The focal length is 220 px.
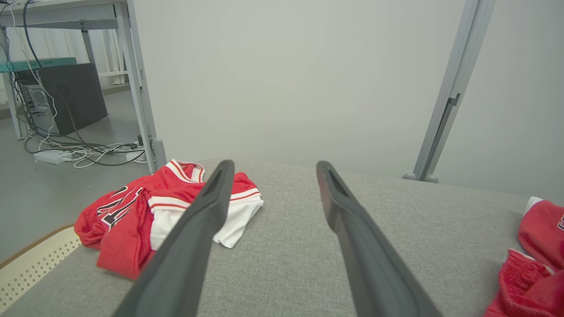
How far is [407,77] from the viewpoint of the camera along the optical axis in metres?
0.591

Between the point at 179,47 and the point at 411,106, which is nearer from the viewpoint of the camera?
the point at 411,106

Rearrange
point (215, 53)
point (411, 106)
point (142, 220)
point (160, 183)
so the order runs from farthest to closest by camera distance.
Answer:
1. point (215, 53)
2. point (411, 106)
3. point (160, 183)
4. point (142, 220)

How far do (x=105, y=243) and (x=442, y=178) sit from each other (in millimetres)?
847

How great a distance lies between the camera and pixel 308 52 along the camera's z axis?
62.4 centimetres

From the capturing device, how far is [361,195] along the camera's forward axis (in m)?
0.361

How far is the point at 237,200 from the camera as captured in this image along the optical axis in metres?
0.322

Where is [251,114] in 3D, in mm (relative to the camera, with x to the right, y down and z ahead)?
(-103, -133, 741)

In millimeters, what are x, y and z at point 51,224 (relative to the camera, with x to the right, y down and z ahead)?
(-853, 265, 749)

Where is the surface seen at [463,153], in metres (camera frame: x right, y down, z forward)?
(0.553, 0.002, 0.643)

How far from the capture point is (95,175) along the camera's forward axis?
3.401 ft

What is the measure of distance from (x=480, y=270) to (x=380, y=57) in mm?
535

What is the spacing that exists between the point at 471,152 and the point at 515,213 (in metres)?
0.386

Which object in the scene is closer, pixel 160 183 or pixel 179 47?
pixel 160 183

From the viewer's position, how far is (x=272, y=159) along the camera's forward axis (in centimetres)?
79.3

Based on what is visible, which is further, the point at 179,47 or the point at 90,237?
the point at 179,47

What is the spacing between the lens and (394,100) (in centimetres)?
62.2

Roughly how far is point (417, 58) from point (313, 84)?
0.935 ft

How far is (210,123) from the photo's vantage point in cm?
79.5

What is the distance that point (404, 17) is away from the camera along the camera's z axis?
1.767 ft

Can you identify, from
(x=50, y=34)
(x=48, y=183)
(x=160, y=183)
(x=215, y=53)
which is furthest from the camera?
(x=50, y=34)

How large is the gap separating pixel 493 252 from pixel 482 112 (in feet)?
1.682

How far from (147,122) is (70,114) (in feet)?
3.364
